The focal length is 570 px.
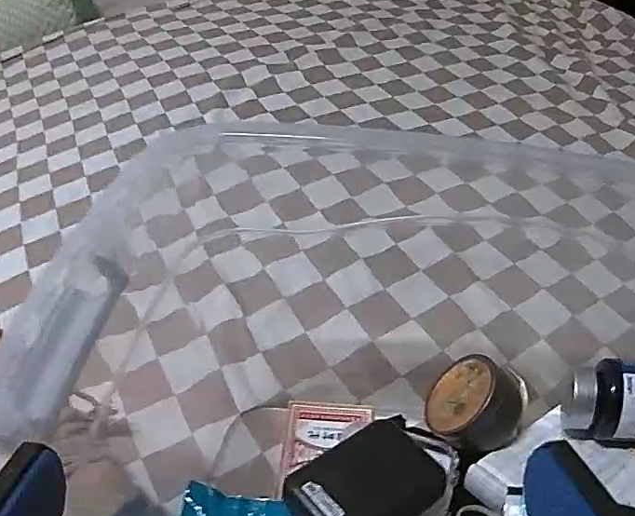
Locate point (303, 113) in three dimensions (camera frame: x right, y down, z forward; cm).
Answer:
(-1.6, -17.4, 67.1)

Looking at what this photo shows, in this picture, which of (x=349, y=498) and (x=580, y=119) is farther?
(x=580, y=119)

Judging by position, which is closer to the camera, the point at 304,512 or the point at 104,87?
the point at 304,512

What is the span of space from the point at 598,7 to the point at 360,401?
3.127 ft

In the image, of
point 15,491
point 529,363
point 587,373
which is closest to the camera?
point 15,491

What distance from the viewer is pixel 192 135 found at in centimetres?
27.2

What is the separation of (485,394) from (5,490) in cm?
27.1

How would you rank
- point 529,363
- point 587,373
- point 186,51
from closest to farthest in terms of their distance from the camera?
point 587,373 → point 529,363 → point 186,51

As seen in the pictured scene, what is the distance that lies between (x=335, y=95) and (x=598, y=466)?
54.3cm

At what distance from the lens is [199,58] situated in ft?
2.580

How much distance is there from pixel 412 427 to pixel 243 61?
0.601 meters

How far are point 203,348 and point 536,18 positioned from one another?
2.791ft

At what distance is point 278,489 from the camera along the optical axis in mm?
330

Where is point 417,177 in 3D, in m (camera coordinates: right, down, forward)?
(0.048, -0.039, 0.272)

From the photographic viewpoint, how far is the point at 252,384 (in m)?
0.401

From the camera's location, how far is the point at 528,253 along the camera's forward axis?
0.985 ft

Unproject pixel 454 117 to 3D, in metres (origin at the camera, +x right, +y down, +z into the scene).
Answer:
(0.168, -0.172, 0.672)

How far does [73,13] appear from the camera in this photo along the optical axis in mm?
923

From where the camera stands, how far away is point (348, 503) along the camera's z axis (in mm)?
265

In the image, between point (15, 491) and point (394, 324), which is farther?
point (394, 324)

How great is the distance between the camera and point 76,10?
93.0 cm

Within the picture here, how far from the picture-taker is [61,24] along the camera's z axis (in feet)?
2.946

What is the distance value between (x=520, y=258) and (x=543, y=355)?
0.147m
